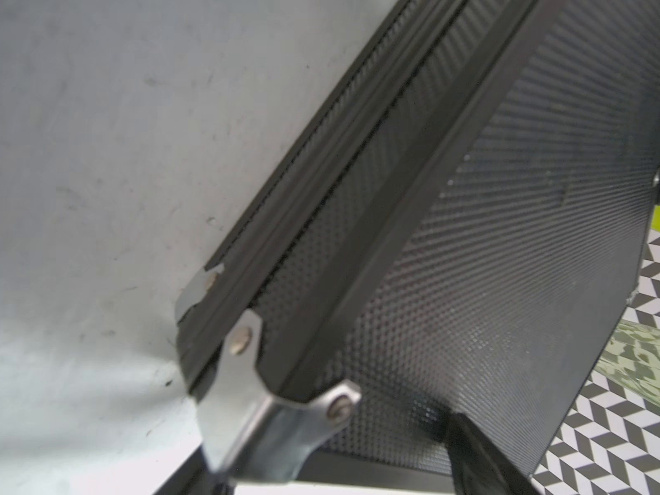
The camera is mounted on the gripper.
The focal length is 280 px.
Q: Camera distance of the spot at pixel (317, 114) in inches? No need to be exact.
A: 4
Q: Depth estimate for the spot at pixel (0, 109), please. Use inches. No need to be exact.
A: 2
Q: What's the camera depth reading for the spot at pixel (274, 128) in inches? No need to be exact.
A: 3
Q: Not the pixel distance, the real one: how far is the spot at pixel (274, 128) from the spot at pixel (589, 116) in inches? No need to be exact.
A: 4
